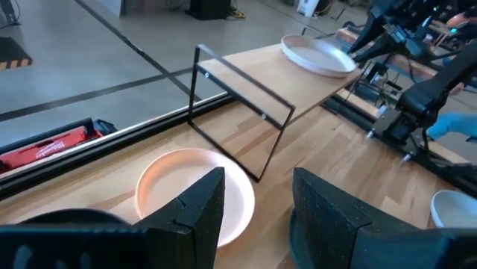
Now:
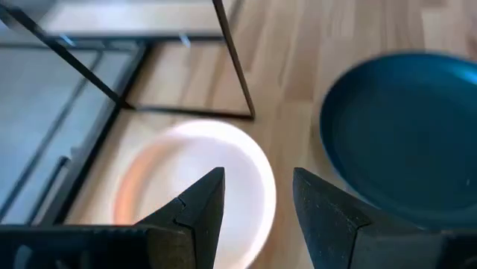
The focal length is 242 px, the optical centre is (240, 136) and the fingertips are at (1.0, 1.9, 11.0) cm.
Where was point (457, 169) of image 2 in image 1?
out of view
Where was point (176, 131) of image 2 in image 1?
[210, 153]
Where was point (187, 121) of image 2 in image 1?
[220, 154]
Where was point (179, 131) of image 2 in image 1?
[211, 155]
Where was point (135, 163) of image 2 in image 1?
[173, 154]
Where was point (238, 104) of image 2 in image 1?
[255, 167]
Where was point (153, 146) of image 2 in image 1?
[191, 153]
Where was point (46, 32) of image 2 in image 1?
[198, 62]
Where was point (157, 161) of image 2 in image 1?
[184, 164]
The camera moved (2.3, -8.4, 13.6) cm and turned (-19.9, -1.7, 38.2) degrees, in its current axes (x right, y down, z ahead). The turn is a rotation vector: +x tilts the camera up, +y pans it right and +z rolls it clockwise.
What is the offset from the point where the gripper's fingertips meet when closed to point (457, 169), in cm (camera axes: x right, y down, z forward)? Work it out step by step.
Same point in image 1: out of view, so can't triangulate
Estimated depth: about 23.2 cm
Right of the camera: about 21.1 cm
Down from the camera: about 3.3 cm
Offset = (right, down, depth) - fingertips = (21.1, 3.3, 23.2) - (1.0, 1.9, 11.0) = (20.1, 1.4, 12.2) cm
Between the fingers? no
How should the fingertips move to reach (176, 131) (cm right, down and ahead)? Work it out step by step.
Same point in image 1: (210, 153)
Lens distortion: small
Corrected for the turn = (210, 153) rotated by (19.9, 1.7, -38.2) degrees = (206, 87)
Shift in y = 87 - 131 = -44 px
Pixels from centre = 87 - 136 = -49 px
Depth = (focal length * move down - pixels from centre * move ahead) / shift = (242 * (-8.4) - (-49) * 13.6) / (-44) = (-2032.8 - (-666.4)) / (-44) = -1366.4 / (-44) = 31.1 cm
Right of the camera = (x - centre x) * depth / focal length = (176 - 240) * 31.1 / 242 = -8.2 cm
Down from the camera = (y - centre y) * depth / focal length = (131 - 136) * 31.1 / 242 = -0.6 cm
Offset = (right, down, depth) - fingertips = (-8.2, -0.6, 31.1) - (1.0, 1.9, 11.0) = (-9.2, -2.5, 20.1) cm
Between the fingers? no
